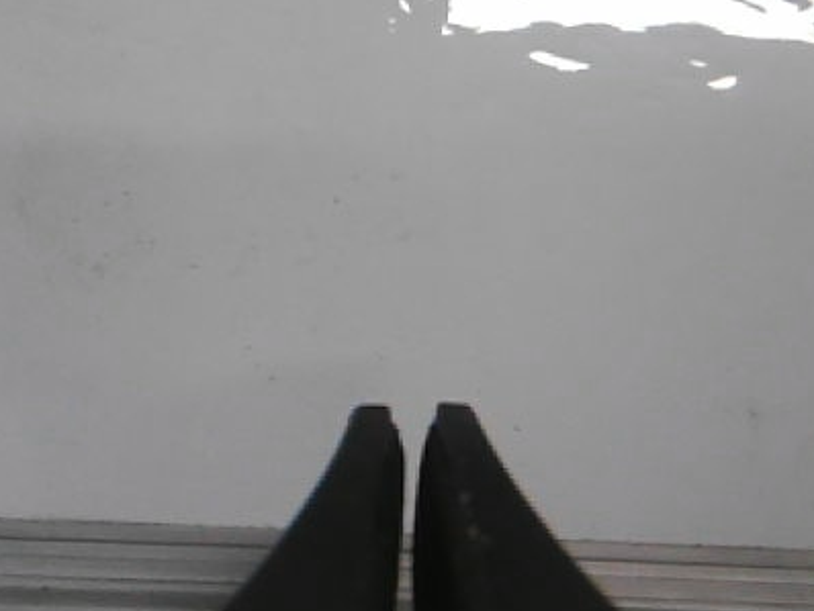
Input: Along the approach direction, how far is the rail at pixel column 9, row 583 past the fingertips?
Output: ~2.0 cm
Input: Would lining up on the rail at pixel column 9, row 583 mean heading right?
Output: No
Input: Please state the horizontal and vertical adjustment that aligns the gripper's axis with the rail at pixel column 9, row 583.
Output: 5.8 cm to the left, 3.2 cm down
